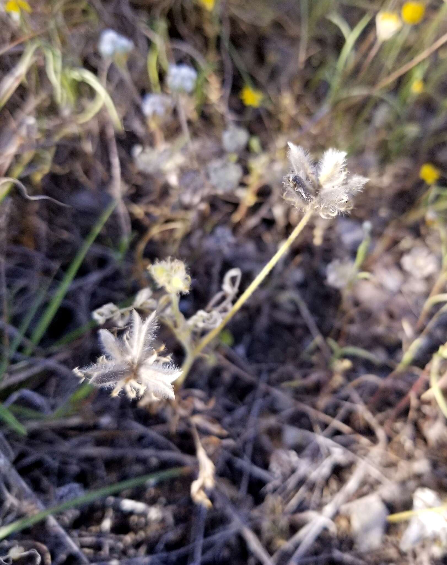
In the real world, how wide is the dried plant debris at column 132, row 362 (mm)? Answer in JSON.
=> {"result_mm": 19}
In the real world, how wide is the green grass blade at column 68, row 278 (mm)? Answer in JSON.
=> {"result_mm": 2}
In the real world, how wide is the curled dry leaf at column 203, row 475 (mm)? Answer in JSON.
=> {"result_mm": 6}
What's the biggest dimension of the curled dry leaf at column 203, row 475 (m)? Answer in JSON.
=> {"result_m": 0.020}
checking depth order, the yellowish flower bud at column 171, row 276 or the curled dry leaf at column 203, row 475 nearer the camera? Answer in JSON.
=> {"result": "yellowish flower bud"}
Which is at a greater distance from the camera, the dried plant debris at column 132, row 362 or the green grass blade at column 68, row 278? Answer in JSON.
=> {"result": "green grass blade"}
